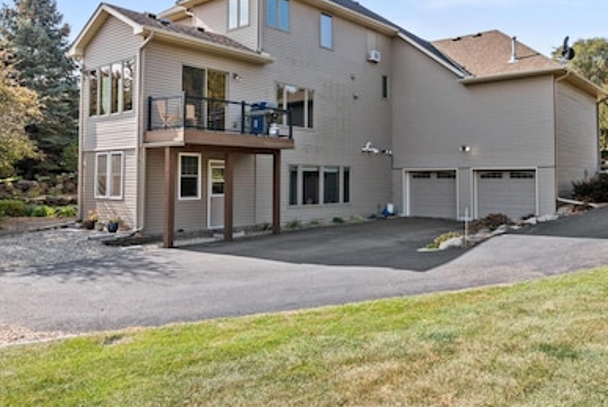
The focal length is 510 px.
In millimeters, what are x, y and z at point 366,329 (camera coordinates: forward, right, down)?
(5664, 689, 1340)

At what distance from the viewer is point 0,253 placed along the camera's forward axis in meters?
12.6

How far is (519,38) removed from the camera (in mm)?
20317

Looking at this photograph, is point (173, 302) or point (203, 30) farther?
point (203, 30)

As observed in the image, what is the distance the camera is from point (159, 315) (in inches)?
288

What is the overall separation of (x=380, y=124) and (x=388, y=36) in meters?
3.99

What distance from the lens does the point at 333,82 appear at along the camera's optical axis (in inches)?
768

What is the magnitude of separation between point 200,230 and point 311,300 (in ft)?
29.3

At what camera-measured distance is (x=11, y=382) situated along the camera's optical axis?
4792mm

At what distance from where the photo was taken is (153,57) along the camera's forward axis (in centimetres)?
1477

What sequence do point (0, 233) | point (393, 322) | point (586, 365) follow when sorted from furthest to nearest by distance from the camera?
1. point (0, 233)
2. point (393, 322)
3. point (586, 365)

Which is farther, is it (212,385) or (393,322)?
(393,322)

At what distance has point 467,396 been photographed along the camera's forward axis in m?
3.81

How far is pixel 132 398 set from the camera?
418 centimetres

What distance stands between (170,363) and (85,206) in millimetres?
13728

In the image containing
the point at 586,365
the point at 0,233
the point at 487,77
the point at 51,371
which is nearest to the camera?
the point at 586,365

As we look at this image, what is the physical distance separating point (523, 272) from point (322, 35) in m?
12.9

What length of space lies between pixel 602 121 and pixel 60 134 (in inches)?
1497

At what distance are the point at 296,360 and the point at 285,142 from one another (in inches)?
458

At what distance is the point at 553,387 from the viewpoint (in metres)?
3.84

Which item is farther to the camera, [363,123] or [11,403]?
[363,123]

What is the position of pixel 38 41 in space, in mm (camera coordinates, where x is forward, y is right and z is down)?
(25644, -13170, -8107)

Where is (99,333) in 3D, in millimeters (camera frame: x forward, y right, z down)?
(6410, -2410, 1522)
